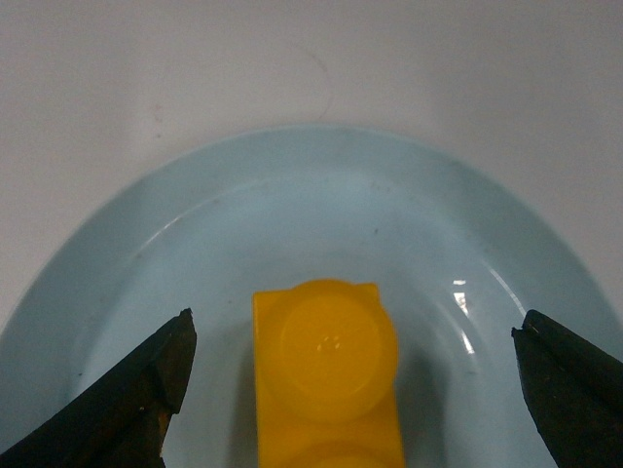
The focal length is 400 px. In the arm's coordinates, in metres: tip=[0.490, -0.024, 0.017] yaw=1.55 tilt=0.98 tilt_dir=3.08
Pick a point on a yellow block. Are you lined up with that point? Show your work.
Yellow block: at (326, 375)
Where the gripper would land if lowered straight down: (354, 334)
Gap right in the image ≈ -0.009 m
Gap up in the image ≈ -0.013 m
Image right, in the arm's axes = (cos(yaw), sin(yaw)) = (cos(1.55), sin(1.55)) = (0.021, 1.000)
Image up, in the arm's axes = (-sin(yaw), cos(yaw)) = (-1.000, 0.021)
Move = gap right × image right + gap up × image up = -0.009 × (0.021, 1.000) + (-0.013) × (-1.000, 0.021) = (0.013, -0.009) m
New position = tip + move = (0.490, -0.024) + (0.013, -0.009) = (0.503, -0.033) m
Length of the move = √(0.013² + (-0.009)²) = 0.016 m
Lined up (within 0.02 m)? 0.016 < 0.02, so yes
